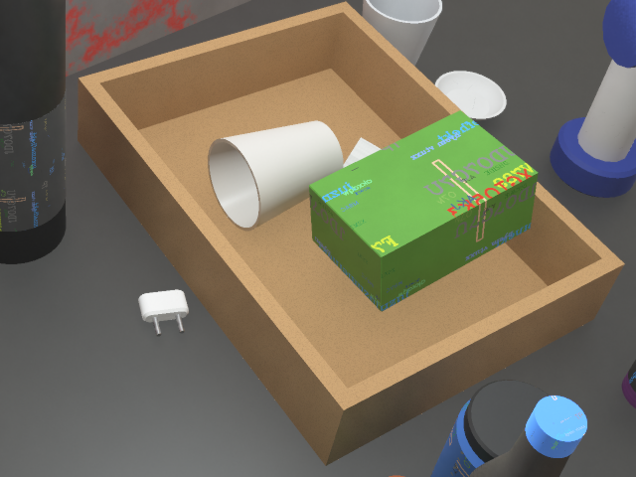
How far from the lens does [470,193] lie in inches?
34.47

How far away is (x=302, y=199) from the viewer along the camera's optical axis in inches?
38.04

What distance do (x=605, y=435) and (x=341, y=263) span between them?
0.256 m

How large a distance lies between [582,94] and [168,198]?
0.529 m

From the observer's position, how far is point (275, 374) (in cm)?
84.2

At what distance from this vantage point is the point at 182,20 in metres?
1.541

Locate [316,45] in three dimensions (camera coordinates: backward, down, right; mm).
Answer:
(-1113, -197, -2)

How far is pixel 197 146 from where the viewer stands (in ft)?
3.403

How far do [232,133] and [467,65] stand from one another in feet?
0.987

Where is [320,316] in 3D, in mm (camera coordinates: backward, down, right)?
(-921, 66, 2)

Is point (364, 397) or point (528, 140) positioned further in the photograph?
point (528, 140)

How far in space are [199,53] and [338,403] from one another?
15.70 inches

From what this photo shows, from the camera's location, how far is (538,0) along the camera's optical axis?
131.6 cm

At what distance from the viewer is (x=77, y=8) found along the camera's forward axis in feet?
4.517

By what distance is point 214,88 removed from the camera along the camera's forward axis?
106.4 centimetres

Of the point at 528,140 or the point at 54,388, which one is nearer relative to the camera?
the point at 54,388

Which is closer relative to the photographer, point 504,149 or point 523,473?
point 523,473
